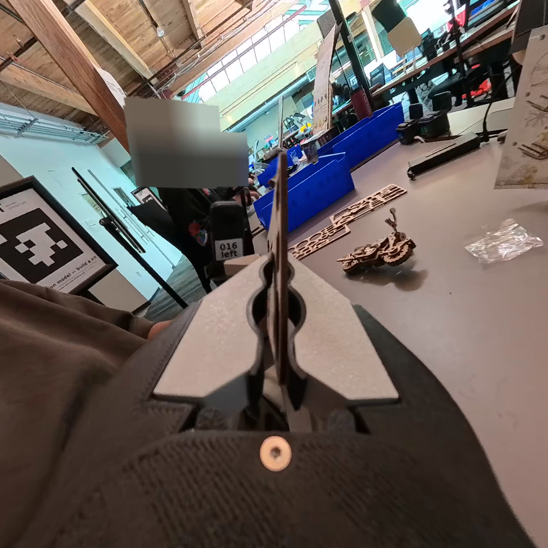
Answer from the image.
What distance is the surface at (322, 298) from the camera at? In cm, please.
9.7 centimetres
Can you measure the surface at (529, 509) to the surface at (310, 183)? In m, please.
0.683 metres
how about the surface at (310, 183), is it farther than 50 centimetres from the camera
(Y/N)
Y
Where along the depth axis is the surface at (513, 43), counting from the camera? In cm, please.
36.0 centimetres
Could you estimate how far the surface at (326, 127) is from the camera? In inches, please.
49.4 inches
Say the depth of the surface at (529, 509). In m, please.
0.139 metres
